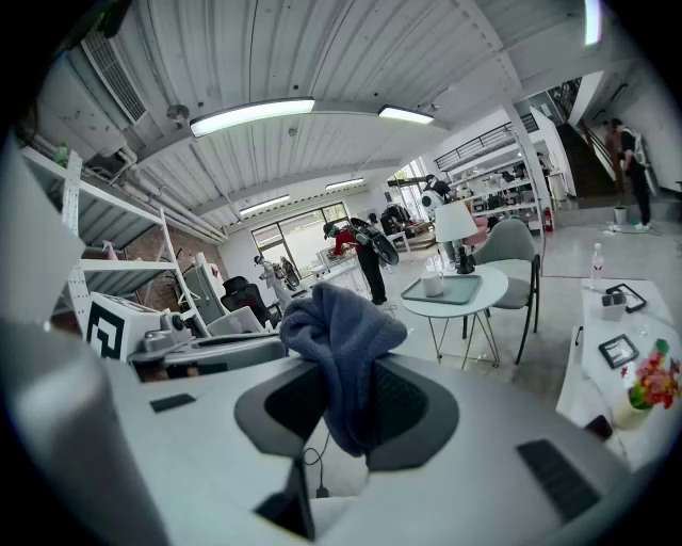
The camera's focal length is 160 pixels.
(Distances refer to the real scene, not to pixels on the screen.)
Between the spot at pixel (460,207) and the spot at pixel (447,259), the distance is 9 ft.
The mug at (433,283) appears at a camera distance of 2 ft.
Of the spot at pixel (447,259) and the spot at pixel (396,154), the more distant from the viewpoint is the spot at pixel (396,154).
